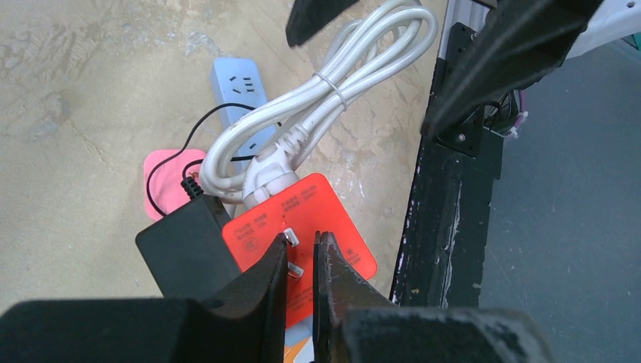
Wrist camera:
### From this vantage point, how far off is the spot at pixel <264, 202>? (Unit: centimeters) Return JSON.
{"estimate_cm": 16}

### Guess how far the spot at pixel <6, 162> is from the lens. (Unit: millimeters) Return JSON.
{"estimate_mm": 258}

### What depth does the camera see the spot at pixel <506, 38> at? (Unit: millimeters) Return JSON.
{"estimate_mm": 123}

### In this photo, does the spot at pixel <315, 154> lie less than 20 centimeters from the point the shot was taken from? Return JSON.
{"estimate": false}

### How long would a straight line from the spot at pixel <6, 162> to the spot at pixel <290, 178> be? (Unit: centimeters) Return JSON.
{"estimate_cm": 25}

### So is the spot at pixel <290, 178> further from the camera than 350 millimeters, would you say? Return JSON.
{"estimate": false}

